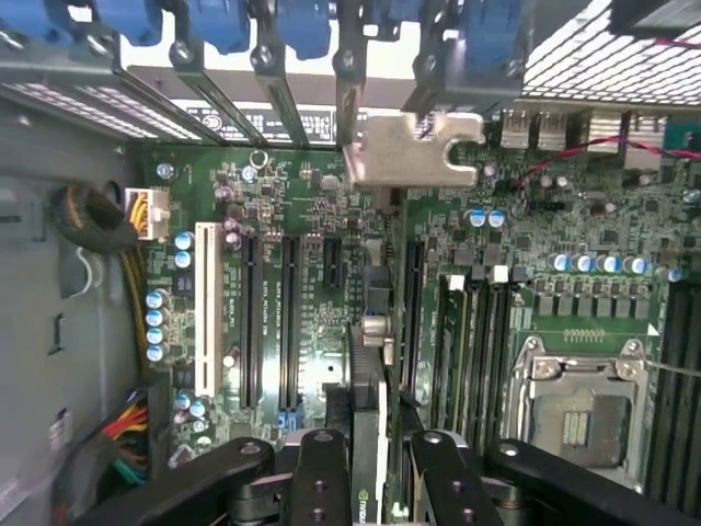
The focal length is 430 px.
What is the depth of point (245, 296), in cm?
21.9
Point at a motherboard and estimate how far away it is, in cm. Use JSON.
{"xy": [524, 287], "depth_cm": 22.5}
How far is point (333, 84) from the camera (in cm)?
11.7
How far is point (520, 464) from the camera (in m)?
0.094
